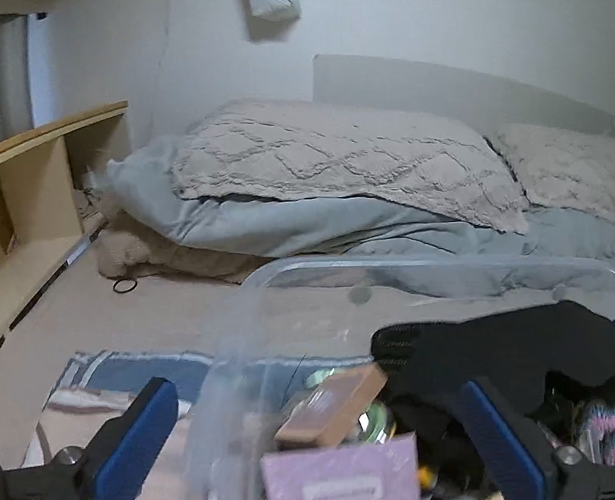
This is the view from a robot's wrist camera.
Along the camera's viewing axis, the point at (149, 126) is 936 millimeters out.
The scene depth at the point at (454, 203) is 590 millimeters.
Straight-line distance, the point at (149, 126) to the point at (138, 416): 1046 millimeters.
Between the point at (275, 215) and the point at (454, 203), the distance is 318 millimeters.
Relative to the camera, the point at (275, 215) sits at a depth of 567 millimeters.
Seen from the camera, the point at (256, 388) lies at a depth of 213 millimeters.
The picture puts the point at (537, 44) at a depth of 811 millimeters.
